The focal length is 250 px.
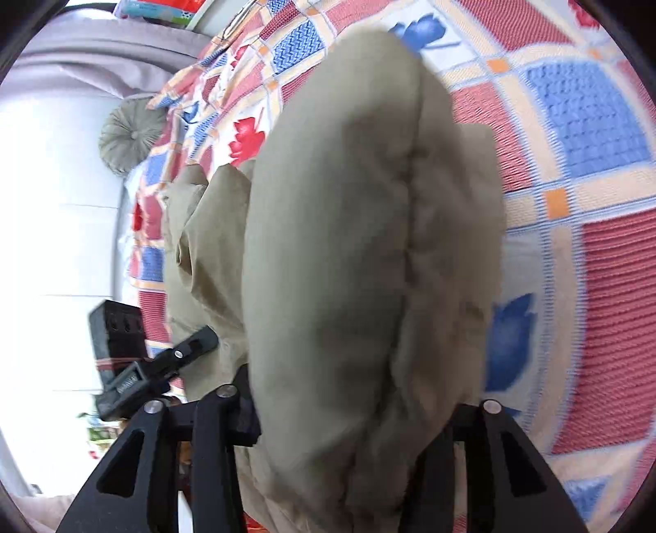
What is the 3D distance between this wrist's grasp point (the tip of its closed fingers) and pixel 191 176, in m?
0.237

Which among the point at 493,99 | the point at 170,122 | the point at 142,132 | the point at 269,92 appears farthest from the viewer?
the point at 142,132

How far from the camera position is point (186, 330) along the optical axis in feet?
0.756

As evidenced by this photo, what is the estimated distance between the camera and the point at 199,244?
0.139 metres

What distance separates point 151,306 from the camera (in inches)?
22.50

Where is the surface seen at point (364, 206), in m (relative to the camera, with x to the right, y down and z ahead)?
(0.010, -0.017, 0.056)

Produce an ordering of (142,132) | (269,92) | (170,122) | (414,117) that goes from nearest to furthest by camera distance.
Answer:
(414,117)
(269,92)
(170,122)
(142,132)

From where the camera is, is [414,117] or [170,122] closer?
[414,117]

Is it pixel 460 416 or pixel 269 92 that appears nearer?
pixel 460 416

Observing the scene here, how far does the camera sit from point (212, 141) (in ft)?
1.413

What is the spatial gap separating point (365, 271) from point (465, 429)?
65 mm

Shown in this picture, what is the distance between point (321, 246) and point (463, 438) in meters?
0.081

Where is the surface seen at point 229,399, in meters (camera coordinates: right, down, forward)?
(-0.031, 0.041, 0.075)

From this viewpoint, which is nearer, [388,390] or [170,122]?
[388,390]

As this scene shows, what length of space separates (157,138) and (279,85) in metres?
0.773

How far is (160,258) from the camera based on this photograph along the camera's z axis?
597 mm

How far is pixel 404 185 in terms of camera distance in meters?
0.058

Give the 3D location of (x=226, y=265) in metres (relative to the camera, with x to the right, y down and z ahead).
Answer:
(-0.052, -0.008, 0.131)

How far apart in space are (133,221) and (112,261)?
12.50 inches

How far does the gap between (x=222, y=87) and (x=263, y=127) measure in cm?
23.9

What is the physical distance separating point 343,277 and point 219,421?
0.188ft

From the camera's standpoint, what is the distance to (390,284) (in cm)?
5.9

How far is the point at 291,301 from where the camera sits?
0.061m

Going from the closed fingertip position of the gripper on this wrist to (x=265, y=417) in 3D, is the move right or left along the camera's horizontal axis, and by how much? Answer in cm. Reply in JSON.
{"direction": "left", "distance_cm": 1.8}

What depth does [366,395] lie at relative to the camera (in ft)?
0.200

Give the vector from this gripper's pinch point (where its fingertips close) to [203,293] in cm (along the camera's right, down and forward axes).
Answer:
(-7.3, -2.9, 1.3)

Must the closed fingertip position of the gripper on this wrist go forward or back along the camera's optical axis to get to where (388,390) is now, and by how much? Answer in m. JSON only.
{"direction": "back", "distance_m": 0.068}
